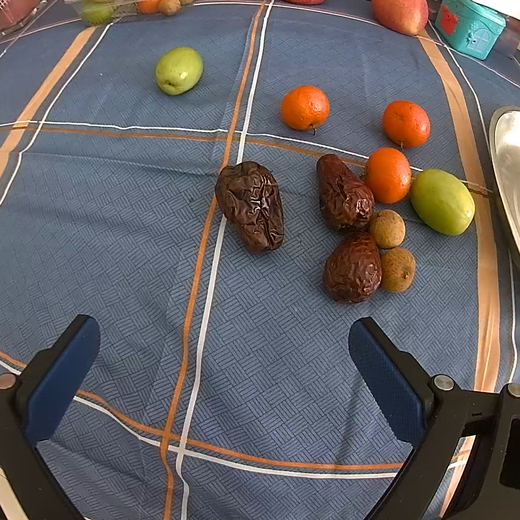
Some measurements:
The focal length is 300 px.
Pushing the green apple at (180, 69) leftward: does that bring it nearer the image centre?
no
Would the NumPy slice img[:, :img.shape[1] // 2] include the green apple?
yes
